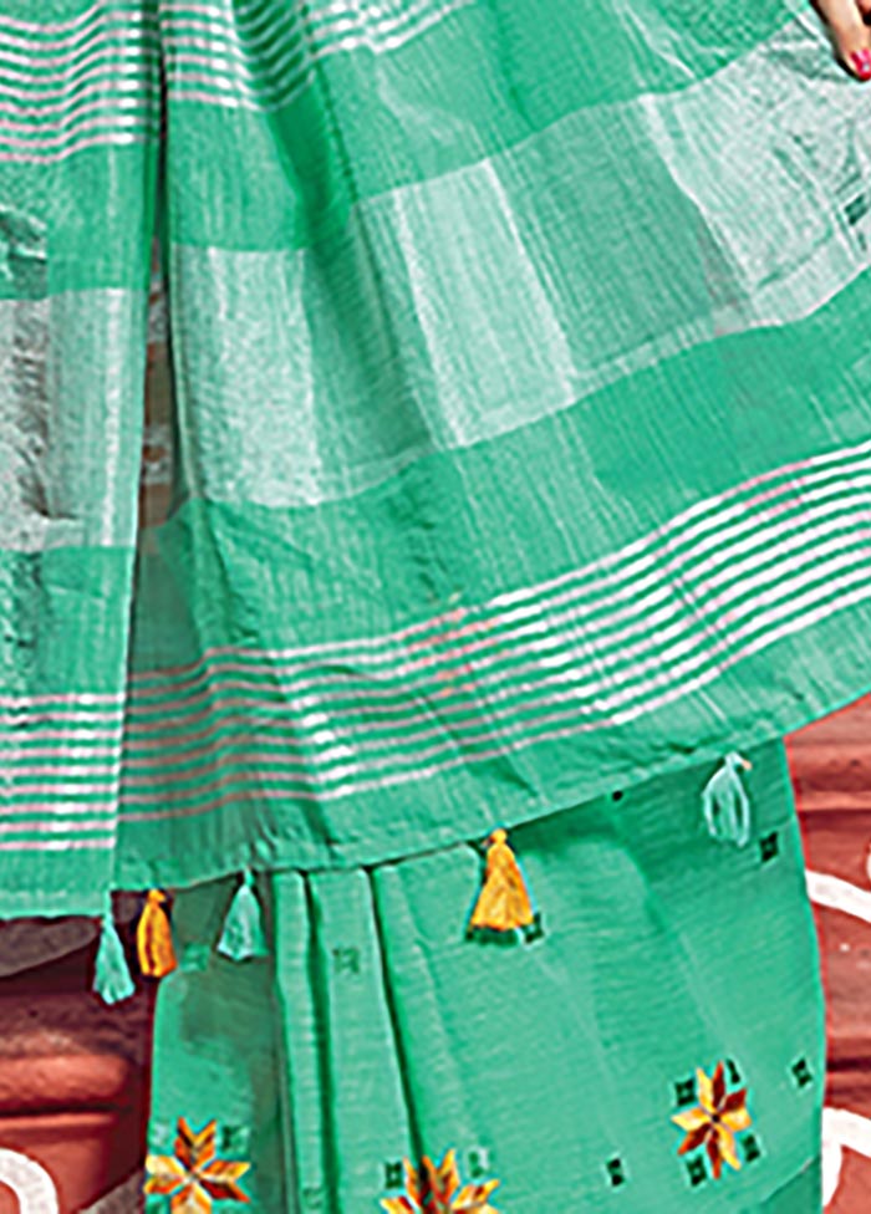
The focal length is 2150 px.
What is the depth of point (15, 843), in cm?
130.3
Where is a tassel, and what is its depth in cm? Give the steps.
Location: (503, 897)
Edge pixels: (500, 829), (504, 943)
Span in the image = sqrt((504 - 500)^2 + (943 - 829)^2) = 114 px
Physical span ≈ 7.2 cm
Depth = focal length * physical span / span in the image = 2150 * 7.2 / 114 = 135.8 cm
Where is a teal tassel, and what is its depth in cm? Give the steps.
Location: (244, 926)
Edge pixels: (242, 960), (246, 870)
Span in the image = sqrt((246 - 242)^2 + (960 - 870)^2) = 90 px
Physical span ≈ 5.7 cm
Depth = focal length * physical span / span in the image = 2150 * 5.7 / 90 = 136.2 cm
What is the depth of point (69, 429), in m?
1.357
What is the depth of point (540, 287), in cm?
138.6
